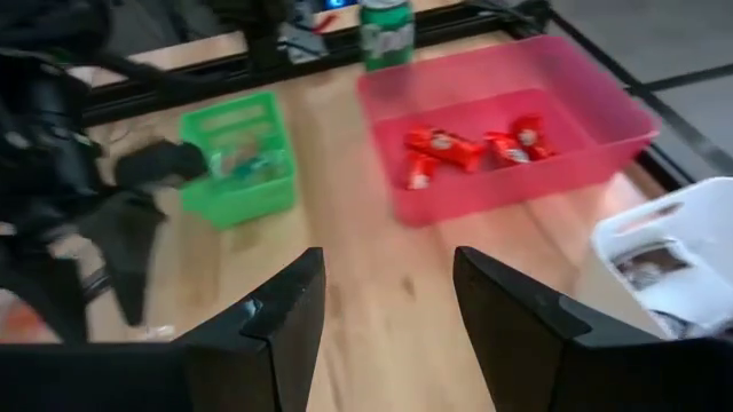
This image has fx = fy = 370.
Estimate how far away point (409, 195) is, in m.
0.325
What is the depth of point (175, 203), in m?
0.428
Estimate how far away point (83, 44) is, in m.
0.264
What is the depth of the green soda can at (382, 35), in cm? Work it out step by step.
True size ≈ 6.3 cm
Edges: (361, 35), (414, 35)
Size in the image = 414 - 361 = 53 px
Distance from the camera = focal length * true size / size in the image = 370 * 6.3 / 53 = 44.0 cm
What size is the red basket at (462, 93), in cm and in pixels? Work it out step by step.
True size ≈ 25.6 cm
Edges: (379, 153), (625, 93)
Size in the image = sqrt((625 - 379)^2 + (153 - 93)^2) = 253 px
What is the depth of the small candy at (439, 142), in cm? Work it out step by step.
True size ≈ 8.5 cm
Edges: (411, 131), (480, 159)
Size in the image = sqrt((480 - 411)^2 + (159 - 131)^2) = 74 px
Distance from the camera = focal length * true size / size in the image = 370 * 8.5 / 74 = 42.5 cm
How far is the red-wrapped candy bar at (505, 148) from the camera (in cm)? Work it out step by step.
True size ≈ 3.2 cm
Edges: (492, 155), (518, 142)
Size in the image = sqrt((518 - 492)^2 + (155 - 142)^2) = 29 px
Distance from the camera = focal length * true size / size in the image = 370 * 3.2 / 29 = 40.8 cm
